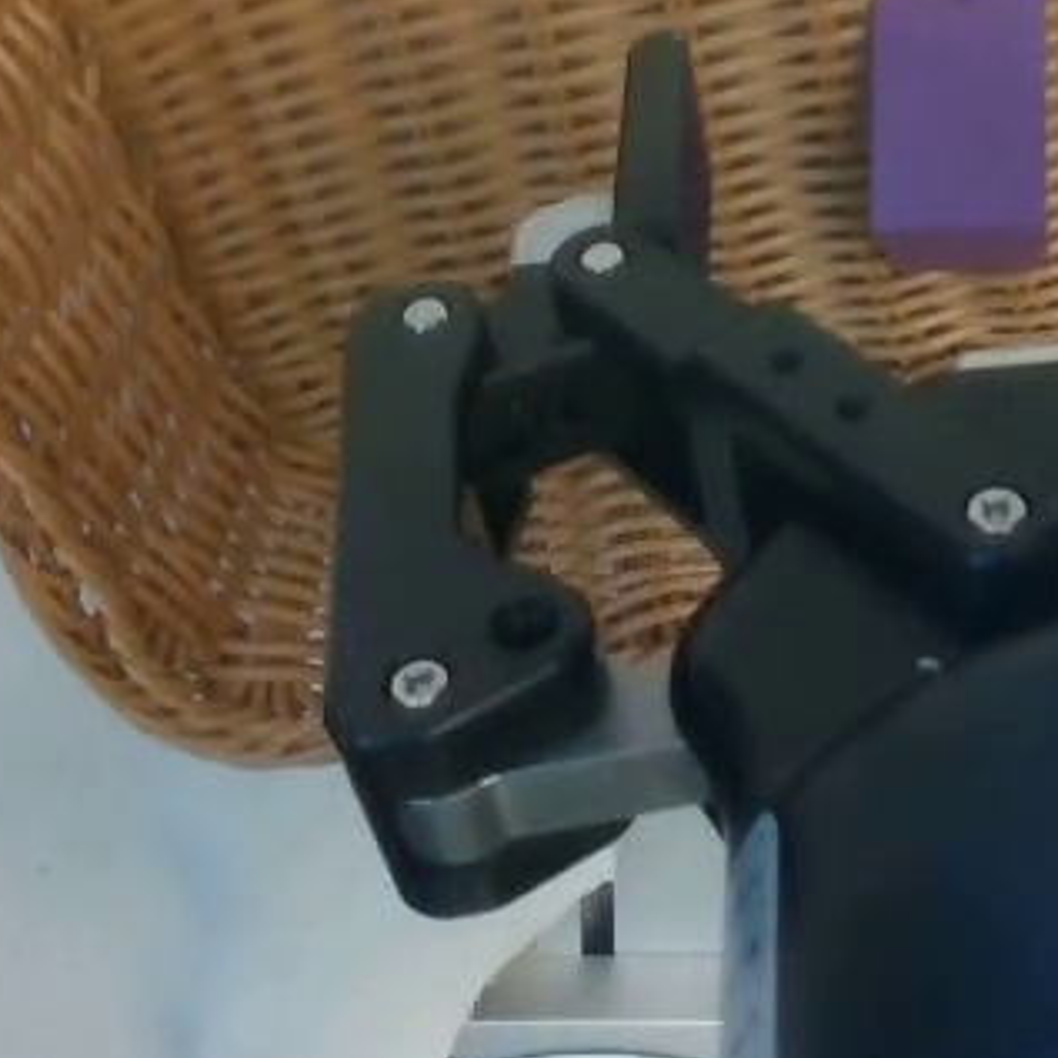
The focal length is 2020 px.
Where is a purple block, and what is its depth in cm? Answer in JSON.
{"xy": [956, 48], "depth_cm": 34.5}
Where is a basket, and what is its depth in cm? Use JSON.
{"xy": [161, 31], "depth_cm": 35.5}
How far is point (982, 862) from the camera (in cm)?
10.9
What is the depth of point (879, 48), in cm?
34.7
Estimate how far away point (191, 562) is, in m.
0.382
